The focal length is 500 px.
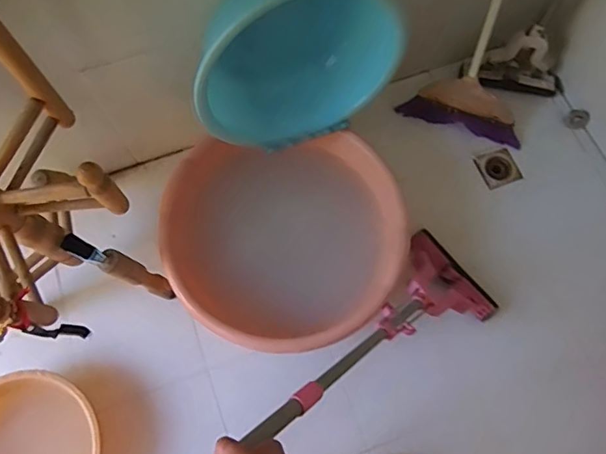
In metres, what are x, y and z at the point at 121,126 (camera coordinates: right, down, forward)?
(-0.439, -0.243, 1.168)

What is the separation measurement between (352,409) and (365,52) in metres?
0.869

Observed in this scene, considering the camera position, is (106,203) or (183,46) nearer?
(106,203)

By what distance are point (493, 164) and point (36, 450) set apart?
4.566 ft

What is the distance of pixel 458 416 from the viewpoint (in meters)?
1.266

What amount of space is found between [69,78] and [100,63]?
70 millimetres

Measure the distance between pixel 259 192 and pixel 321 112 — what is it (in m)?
0.248

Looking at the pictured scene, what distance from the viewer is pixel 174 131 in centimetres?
125.9

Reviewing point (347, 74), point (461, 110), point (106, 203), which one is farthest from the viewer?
point (461, 110)

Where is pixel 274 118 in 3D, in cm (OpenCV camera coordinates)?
(-6.9, -26.3, 118.8)

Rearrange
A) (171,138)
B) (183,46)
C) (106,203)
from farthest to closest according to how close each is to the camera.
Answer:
(171,138) → (183,46) → (106,203)

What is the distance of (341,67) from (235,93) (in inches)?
10.08

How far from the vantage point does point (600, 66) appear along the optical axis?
4.503ft

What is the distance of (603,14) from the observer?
130.3cm

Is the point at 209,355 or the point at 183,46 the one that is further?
the point at 209,355

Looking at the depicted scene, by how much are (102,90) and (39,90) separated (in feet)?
0.799

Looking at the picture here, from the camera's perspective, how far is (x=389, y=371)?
129.1 centimetres

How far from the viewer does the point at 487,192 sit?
1.435m

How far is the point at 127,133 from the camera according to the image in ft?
3.907

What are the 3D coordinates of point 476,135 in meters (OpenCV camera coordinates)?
(0.505, -0.268, 1.459)

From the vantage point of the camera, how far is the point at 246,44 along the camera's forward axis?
108.0cm

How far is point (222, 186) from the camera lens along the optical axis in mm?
1217

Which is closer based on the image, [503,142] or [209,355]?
[209,355]
